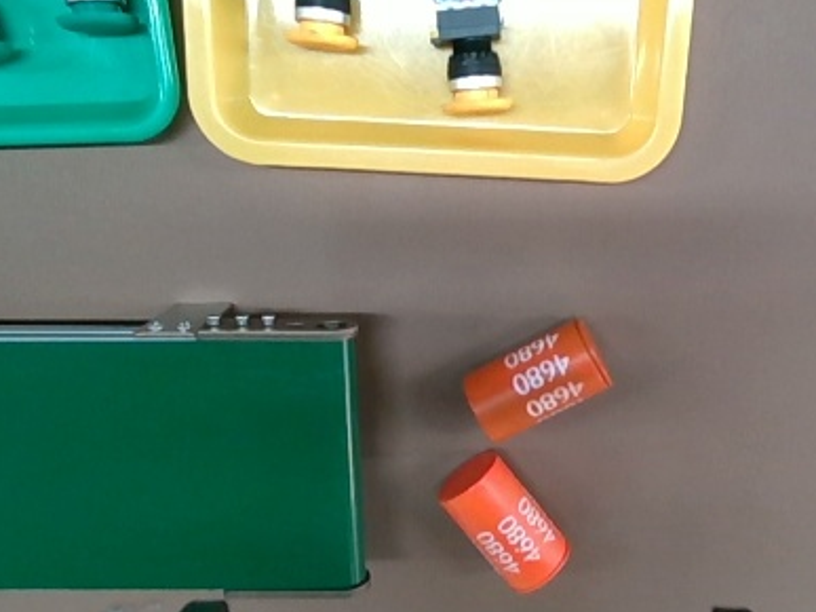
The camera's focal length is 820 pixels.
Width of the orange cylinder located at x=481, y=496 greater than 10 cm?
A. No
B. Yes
A.
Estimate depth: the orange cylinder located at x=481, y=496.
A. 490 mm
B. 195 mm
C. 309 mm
A.
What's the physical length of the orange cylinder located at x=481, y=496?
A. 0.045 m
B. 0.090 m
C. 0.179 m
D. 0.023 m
B.
